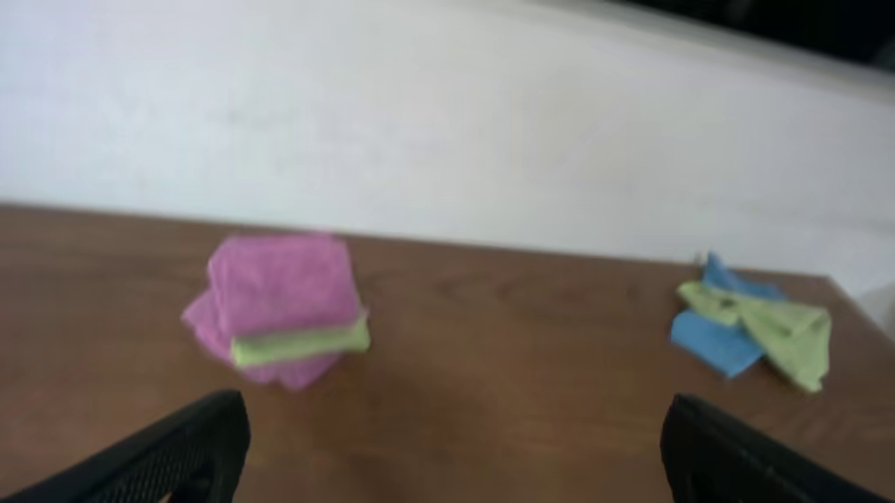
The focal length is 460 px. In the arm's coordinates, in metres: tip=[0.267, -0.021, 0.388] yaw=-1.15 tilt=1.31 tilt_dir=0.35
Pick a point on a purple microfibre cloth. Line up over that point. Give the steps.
Purple microfibre cloth: at (281, 277)
Going straight down, the gripper lands: below the picture
Gap right in the picture ≈ -0.117 m
Gap up in the picture ≈ 0.309 m
Picture right, in the arm's axes = (cos(yaw), sin(yaw)) = (cos(-1.15), sin(-1.15)) = (0.408, -0.913)
Picture up, in the arm's axes = (-sin(yaw), cos(yaw)) = (0.913, 0.408)
Move = gap right * picture right + gap up * picture up = -0.117 * (0.408, -0.913) + 0.309 * (0.913, 0.408) = (0.234, 0.233) m
New position = tip + move = (0.267, -0.021) + (0.234, 0.233) = (0.501, 0.212) m
Distance to move = sqrt(0.234^2 + 0.233^2) = 0.330 m
Lined up before moving (within 0.02 m)? 0.330 >= 0.02, so no
